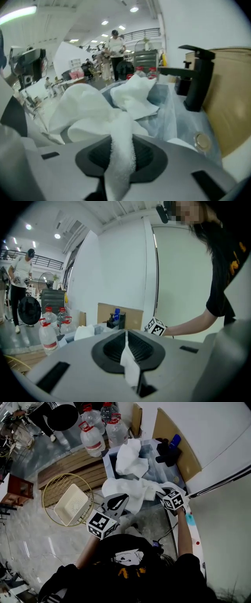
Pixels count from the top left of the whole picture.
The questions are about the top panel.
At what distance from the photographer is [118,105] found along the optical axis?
0.383 metres

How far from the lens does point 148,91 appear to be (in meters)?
0.372

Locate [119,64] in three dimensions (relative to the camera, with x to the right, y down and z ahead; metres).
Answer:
(-0.136, -0.881, 1.479)

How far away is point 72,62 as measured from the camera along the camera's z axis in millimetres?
3775

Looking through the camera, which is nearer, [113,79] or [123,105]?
[123,105]

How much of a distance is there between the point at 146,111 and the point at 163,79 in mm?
929

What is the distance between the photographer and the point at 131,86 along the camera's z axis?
36.6 cm

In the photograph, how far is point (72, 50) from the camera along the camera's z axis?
3524 millimetres

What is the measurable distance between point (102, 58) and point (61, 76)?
10.119 feet

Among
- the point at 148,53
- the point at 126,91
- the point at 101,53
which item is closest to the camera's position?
the point at 126,91

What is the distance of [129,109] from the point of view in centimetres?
34.0

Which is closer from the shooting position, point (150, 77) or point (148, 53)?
point (150, 77)

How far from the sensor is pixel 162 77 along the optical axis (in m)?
0.985

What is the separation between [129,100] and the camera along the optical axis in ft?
1.181

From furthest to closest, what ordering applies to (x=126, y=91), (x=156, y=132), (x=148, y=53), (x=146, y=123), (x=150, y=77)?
(x=148, y=53)
(x=150, y=77)
(x=126, y=91)
(x=146, y=123)
(x=156, y=132)

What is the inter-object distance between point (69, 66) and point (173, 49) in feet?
19.456

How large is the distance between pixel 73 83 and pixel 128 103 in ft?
6.931

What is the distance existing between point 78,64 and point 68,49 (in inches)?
56.65

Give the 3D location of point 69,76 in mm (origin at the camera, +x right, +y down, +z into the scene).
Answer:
(-3202, -1427, 2926)

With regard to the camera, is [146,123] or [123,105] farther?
[123,105]

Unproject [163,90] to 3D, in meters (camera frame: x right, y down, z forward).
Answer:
(0.226, -0.059, 0.360)

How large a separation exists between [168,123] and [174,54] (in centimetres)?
116.4

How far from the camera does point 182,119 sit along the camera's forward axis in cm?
13.9
